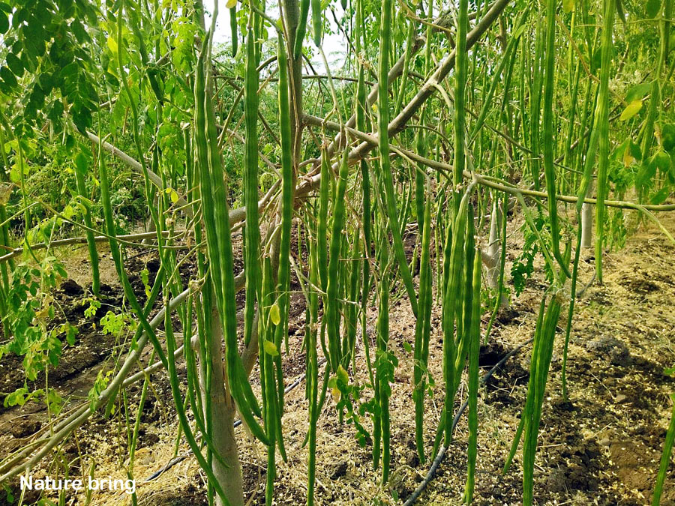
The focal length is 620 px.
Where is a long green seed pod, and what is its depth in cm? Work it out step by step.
Pixel: (221, 247)
Edge pixels: (203, 46), (263, 442)
Apparent span = sqrt((263 - 203)^2 + (442 - 46)^2) = 401 px
True span ≈ 48.4 cm
Distance = focal length * true span / apparent span = 620 * 48.4 / 401 = 74.8 cm
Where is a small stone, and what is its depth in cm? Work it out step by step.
Pixel: (610, 350)
Edge pixels: (589, 341), (631, 360)
Apparent span = sqrt((631 - 589)^2 + (360 - 341)^2) = 46 px
True span ≈ 13.9 cm
Distance = focal length * true span / apparent span = 620 * 13.9 / 46 = 187.3 cm
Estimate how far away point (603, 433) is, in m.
1.556
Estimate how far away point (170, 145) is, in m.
0.923
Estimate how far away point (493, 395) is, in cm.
173.2
